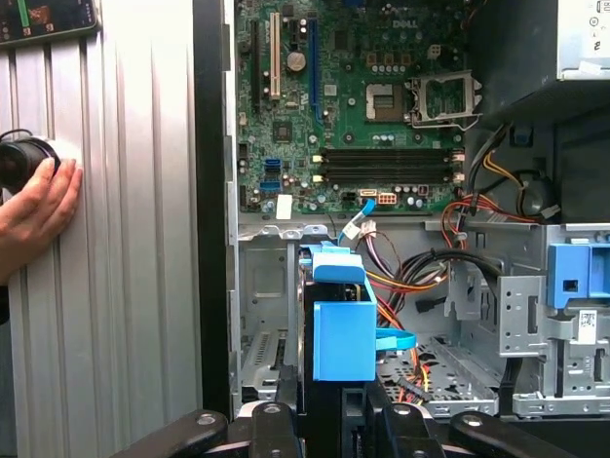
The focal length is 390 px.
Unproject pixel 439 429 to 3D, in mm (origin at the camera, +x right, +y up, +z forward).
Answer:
(39, -59, 111)

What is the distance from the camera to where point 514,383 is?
0.298 metres

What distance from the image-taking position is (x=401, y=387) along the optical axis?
0.906ft

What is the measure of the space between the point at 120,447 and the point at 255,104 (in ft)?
1.403

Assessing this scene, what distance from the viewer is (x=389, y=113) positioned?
417mm

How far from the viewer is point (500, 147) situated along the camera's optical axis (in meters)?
0.431

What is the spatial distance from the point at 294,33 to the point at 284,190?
0.544 ft

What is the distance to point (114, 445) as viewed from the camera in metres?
0.448

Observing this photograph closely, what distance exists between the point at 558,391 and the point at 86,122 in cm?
52.4

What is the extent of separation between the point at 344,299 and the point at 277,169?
299 millimetres

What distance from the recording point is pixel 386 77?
1.366 feet

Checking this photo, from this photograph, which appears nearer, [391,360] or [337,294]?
[337,294]

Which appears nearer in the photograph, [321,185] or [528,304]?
[528,304]

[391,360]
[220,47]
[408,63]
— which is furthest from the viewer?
[408,63]

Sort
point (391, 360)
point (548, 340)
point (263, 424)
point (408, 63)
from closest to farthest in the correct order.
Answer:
point (263, 424) < point (548, 340) < point (391, 360) < point (408, 63)

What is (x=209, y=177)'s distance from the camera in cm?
26.2

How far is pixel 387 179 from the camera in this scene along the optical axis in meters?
0.416

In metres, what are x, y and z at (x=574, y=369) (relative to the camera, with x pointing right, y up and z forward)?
(0.201, -0.105, 0.282)

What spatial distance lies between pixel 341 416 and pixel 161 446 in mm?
61

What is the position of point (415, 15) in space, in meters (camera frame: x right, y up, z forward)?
(0.118, 0.229, 0.413)

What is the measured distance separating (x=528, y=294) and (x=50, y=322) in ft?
1.612

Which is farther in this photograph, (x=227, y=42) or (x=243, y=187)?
(x=243, y=187)

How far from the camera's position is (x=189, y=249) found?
1.446 ft
